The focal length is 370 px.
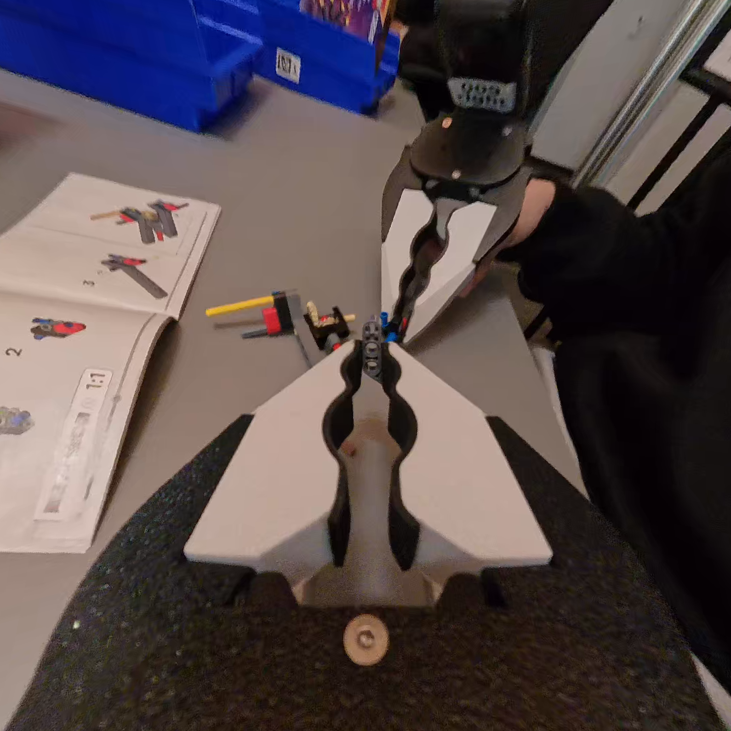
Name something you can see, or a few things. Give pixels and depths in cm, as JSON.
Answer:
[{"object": "open instruction booklet", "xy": [47, 350], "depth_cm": 16.5}, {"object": "black sleeve", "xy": [644, 278], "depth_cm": 33.0}]

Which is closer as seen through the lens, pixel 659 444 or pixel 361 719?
pixel 361 719

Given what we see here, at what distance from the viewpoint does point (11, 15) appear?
33.0 cm

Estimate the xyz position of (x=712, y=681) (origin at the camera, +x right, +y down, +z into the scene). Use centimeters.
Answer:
(21.1, 19.3, 21.3)

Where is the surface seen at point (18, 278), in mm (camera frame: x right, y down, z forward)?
(-187, -46, 204)

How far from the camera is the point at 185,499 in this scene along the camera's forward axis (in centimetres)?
7.3

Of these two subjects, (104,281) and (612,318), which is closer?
(104,281)

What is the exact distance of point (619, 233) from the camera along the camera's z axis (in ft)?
1.032

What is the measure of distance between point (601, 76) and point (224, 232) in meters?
4.256

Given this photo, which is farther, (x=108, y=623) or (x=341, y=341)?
(x=341, y=341)

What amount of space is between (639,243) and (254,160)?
1.210ft

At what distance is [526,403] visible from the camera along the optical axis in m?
0.262

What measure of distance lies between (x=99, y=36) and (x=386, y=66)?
1.919 ft

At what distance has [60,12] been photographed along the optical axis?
0.325 metres

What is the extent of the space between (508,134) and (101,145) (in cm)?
32.7

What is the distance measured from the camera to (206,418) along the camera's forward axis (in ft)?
0.615

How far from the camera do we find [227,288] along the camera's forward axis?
0.836 feet

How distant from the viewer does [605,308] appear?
0.348 m
